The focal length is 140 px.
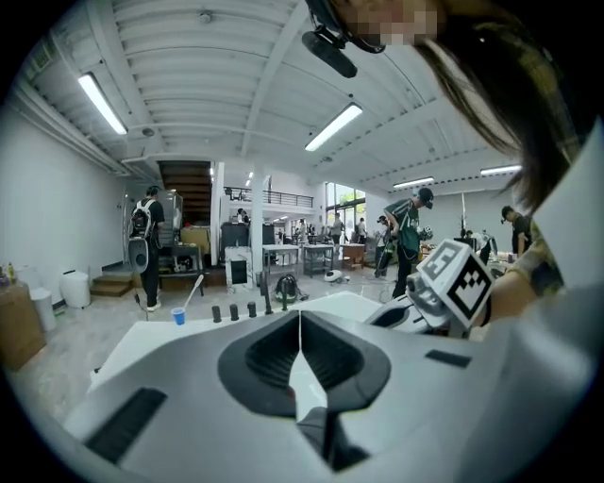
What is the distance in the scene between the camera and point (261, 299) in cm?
216.7

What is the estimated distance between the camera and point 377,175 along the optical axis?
3.701 metres

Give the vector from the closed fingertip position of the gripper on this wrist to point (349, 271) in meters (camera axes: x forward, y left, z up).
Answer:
(3.706, -1.342, -0.792)

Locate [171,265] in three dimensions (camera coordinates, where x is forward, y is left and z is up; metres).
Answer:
(2.087, 2.434, -0.458)

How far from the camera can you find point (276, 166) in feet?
9.782

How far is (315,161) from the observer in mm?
3182

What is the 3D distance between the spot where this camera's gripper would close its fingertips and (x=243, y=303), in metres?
2.272

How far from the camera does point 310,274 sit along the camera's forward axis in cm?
348.7

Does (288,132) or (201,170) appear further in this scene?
(201,170)

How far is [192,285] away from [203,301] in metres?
0.682

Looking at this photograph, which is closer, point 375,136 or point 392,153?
point 375,136

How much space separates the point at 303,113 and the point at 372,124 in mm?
1111

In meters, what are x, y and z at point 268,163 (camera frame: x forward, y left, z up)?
(2.869, 0.729, 1.719)

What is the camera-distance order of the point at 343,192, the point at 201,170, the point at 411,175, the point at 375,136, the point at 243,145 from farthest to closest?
1. the point at 343,192
2. the point at 411,175
3. the point at 201,170
4. the point at 243,145
5. the point at 375,136

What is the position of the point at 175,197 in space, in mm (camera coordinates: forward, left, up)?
(2280, 2597, 897)

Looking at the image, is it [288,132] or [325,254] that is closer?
[288,132]

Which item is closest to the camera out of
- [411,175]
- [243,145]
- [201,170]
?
[243,145]

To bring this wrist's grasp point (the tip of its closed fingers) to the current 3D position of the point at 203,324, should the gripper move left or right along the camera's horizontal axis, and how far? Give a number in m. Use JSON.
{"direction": "left", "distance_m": 0.523}

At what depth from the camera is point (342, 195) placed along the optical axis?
468.2 cm

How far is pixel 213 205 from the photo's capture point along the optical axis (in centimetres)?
268.3

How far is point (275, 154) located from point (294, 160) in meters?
0.540

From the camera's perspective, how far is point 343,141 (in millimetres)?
2322

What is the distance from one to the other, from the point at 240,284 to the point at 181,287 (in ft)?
3.918

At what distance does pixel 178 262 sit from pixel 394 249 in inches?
140.08

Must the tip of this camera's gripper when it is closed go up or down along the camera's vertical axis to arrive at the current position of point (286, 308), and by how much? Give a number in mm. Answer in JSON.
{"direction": "down", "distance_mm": 371}

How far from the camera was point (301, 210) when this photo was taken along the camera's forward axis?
4.849 m

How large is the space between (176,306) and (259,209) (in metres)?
2.277
